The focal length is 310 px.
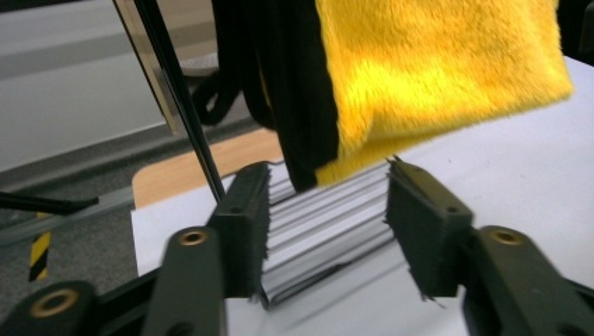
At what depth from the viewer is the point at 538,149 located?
1.358 feet

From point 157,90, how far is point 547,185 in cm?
134.0

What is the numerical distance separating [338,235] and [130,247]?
0.965m

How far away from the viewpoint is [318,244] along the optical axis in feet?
1.057

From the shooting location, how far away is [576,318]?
0.154 ft

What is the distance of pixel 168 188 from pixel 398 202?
37.4cm

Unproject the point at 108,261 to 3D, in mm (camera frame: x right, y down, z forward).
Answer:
(-632, 311, 1010)

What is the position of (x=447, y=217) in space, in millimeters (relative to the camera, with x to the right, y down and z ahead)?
(35, 12, 71)

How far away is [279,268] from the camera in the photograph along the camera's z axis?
1.001ft

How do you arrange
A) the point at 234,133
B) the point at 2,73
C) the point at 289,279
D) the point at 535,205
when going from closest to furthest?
the point at 289,279 → the point at 535,205 → the point at 2,73 → the point at 234,133

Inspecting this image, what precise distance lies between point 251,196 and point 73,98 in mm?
1397

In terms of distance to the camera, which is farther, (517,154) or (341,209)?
(517,154)

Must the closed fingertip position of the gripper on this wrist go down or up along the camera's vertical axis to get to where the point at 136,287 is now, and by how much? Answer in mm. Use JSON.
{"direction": "down", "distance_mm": 18}

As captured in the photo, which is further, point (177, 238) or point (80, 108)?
point (80, 108)

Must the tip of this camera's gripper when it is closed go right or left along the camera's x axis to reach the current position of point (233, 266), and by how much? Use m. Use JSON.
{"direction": "left", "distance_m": 0.026}

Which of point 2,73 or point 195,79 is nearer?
point 2,73

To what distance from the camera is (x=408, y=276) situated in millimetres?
294

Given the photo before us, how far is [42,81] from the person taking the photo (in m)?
1.077

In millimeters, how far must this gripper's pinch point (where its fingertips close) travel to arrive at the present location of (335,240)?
225

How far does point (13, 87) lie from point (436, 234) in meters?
1.442

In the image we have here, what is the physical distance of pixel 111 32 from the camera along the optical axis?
3.543ft

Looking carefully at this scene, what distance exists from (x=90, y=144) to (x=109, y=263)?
22.86 inches

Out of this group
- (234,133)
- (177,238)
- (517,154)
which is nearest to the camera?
(177,238)

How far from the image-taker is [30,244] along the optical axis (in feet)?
3.529

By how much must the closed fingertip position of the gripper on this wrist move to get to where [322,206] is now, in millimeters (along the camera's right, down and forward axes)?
(20, 37, 244)

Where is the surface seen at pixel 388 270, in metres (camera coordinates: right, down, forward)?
(0.090, 0.101, 0.299)

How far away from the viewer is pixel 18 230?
3.651ft
